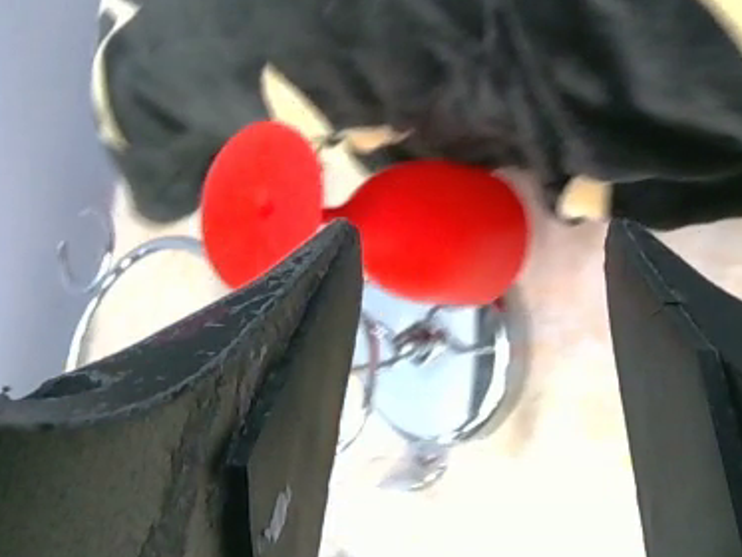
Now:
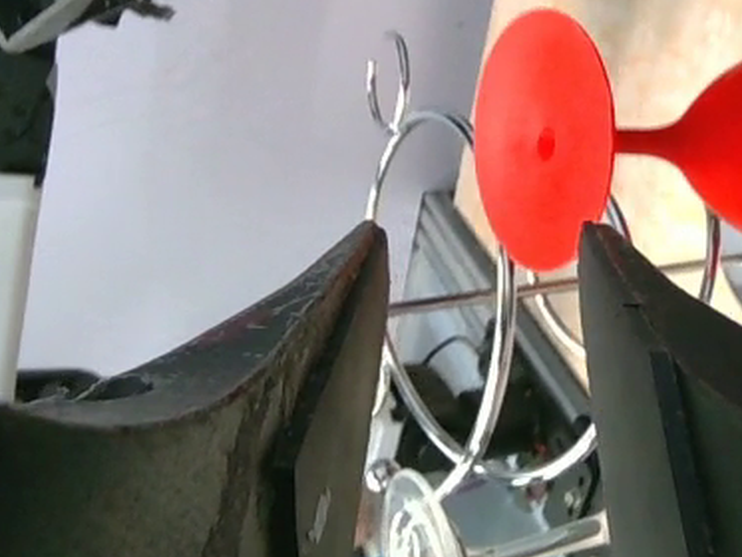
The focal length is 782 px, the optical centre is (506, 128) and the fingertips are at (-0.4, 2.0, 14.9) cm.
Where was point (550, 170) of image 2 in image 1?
[271, 227]
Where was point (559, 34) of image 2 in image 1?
[276, 129]
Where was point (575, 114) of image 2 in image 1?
[289, 187]
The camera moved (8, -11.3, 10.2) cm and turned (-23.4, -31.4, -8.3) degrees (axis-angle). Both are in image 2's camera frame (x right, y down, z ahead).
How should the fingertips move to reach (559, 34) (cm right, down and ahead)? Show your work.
Same point in image 1: (276, 129)
Lens distortion: small
Without the rotation = (276, 129) rotated by (23.4, 31.4, 8.3) degrees = (748, -220)
Parallax in y = -220 - 34 = -254 px
Pixels from centre = -220 - 128 = -348 px
Depth = (focal length · move down - pixels from centre · move ahead) / parallax = (782 · (-11.3) - (-348) · 10.2) / (-254) = (-8836.6 - (-3549.6)) / (-254) = -5287 / (-254) = 20.8 cm
Right of the camera = (x - centre x) · depth / focal length = (559 - 506) · 20.8 / 782 = 1.4 cm
Down from the camera = (y - centre y) · depth / focal length = (34 - 128) · 20.8 / 782 = -2.5 cm
From the fingertips = (right, down, depth) - fingertips = (1.4, -2.5, 20.8) - (-0.4, 2.0, 14.9) = (1.8, -4.5, 5.9) cm
Between the fingers? no
